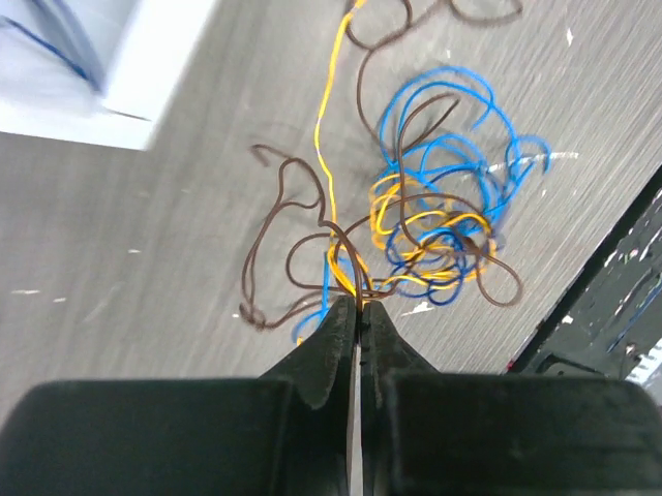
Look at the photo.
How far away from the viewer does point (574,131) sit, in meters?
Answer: 0.269 meters
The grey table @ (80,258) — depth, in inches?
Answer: 10.5 inches
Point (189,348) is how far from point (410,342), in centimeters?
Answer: 15.5 centimeters
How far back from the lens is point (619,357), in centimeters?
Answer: 36.2 centimeters
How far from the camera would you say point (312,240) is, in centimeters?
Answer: 28.1 centimeters
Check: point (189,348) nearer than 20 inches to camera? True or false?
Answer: true
